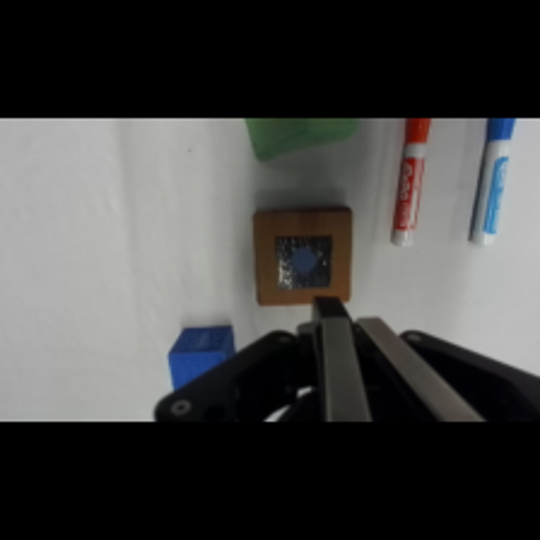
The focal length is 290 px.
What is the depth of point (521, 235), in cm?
30.6
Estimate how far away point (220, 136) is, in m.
0.280
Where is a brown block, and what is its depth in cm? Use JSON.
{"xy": [300, 256], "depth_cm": 27.6}
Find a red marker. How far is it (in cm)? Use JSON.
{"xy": [408, 194], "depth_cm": 28.5}
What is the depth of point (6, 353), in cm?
34.3
